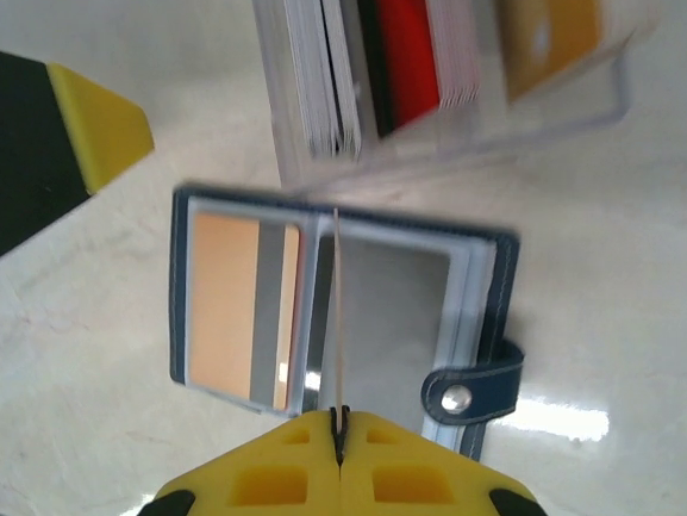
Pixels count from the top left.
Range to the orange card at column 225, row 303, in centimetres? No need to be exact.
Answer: Around 22 centimetres
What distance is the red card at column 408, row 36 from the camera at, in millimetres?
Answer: Around 130 millimetres
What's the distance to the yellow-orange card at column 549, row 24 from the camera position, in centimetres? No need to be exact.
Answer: Around 12 centimetres
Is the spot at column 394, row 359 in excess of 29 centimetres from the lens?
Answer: No
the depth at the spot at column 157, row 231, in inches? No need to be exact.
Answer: Around 9 inches
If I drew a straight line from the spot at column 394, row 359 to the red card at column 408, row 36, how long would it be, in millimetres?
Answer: Around 122 millimetres
